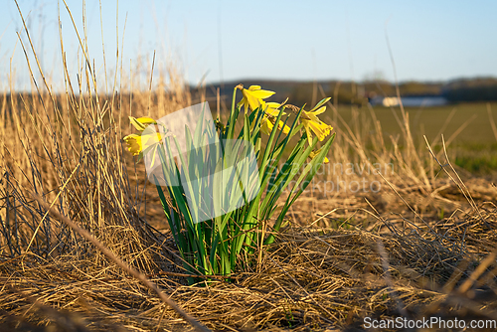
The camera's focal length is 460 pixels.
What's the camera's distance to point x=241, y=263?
0.974m
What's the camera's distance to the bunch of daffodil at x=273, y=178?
0.968m
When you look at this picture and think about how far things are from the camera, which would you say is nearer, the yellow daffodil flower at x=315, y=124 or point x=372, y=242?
the yellow daffodil flower at x=315, y=124
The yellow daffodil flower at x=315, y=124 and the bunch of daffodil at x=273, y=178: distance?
0.158m
